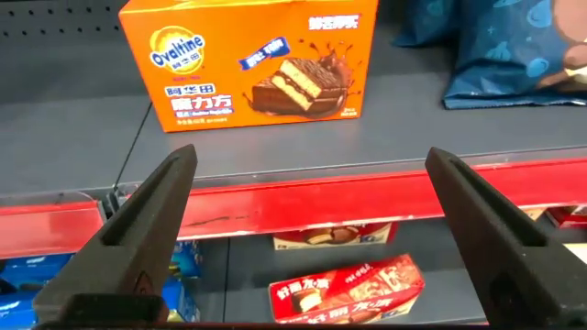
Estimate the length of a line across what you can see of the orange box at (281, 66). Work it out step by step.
Actual size: about 17.0 cm
Edges: (138, 66), (367, 66)
Size in pixels = 367 - 138 = 229 px
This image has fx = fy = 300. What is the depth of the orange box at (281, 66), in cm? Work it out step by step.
Distance from the camera = focal length * actual size / size in pixels = 300 * 17.0 / 229 = 22.3 cm
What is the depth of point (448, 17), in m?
0.334
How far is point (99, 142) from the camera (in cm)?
25.8
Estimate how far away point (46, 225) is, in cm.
21.6
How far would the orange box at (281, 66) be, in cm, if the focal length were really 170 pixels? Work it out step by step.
Distance from the camera = focal length * actual size / size in pixels = 170 * 17.0 / 229 = 12.6 cm
